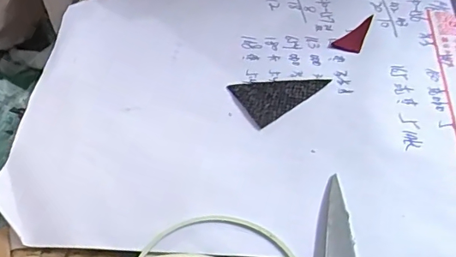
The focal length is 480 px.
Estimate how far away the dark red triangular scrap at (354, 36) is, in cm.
20.2
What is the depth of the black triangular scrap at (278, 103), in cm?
18.8
